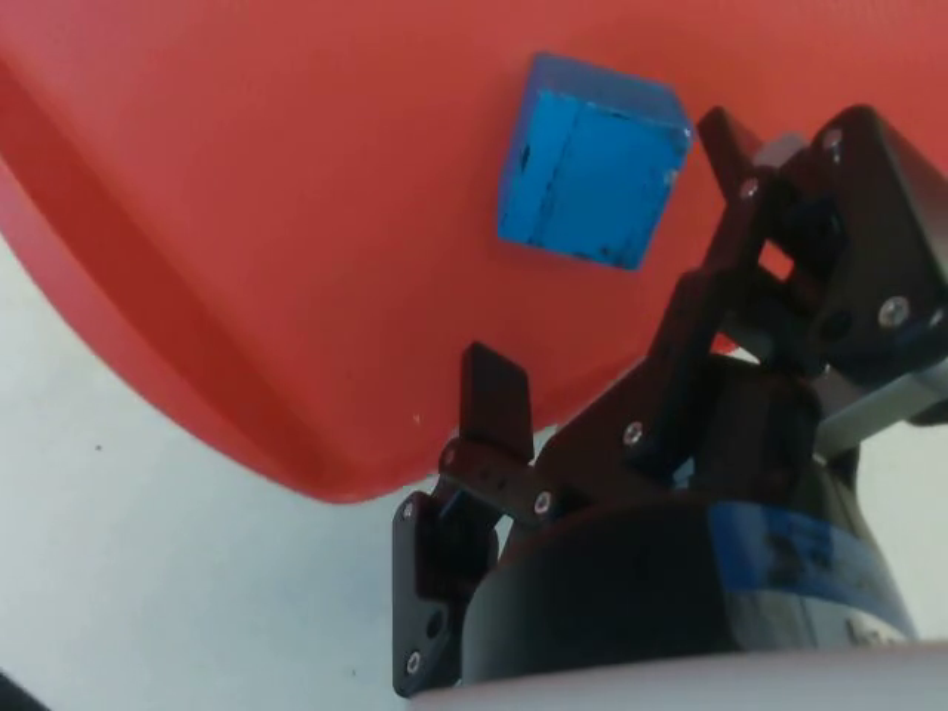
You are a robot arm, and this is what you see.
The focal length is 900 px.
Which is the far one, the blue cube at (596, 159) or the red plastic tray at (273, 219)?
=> The red plastic tray.
